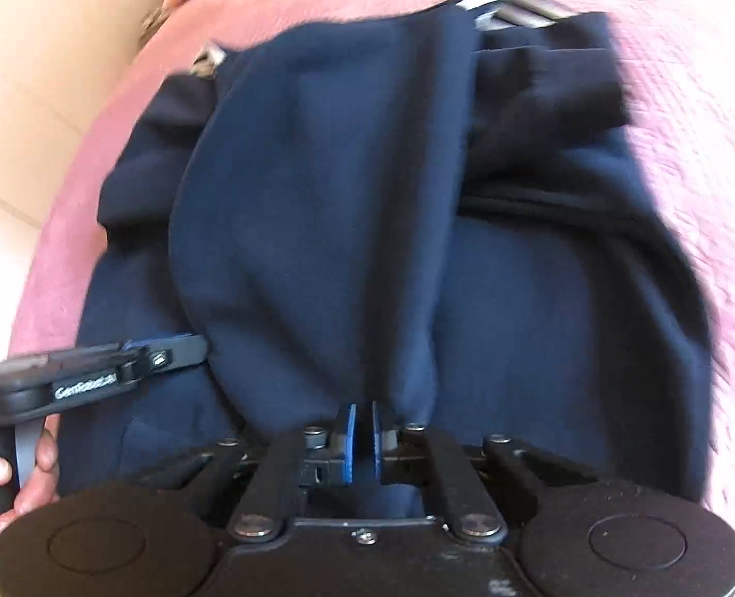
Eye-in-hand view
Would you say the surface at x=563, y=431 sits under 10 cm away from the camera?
No.
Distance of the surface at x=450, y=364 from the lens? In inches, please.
7.5 in or so.
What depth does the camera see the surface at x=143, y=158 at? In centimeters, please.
28.4 cm or so.
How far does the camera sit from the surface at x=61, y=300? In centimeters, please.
It's about 41.2 cm away.
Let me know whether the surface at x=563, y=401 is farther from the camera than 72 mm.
Yes.
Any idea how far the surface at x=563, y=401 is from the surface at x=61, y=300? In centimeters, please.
58.3 cm
